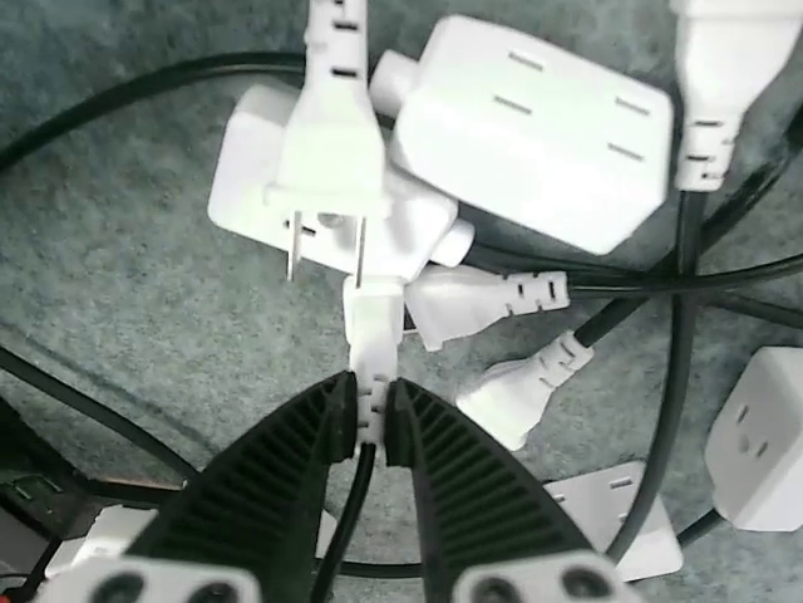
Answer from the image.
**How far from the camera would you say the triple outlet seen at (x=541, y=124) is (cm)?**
10.2 centimeters

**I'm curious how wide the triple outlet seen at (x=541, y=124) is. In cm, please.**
3.3 centimeters

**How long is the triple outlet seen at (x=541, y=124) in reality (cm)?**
5.8 centimeters

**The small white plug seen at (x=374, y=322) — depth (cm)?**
12.9 centimeters

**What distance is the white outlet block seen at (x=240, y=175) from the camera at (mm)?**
116 millimeters

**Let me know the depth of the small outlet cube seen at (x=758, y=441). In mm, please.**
148 millimeters

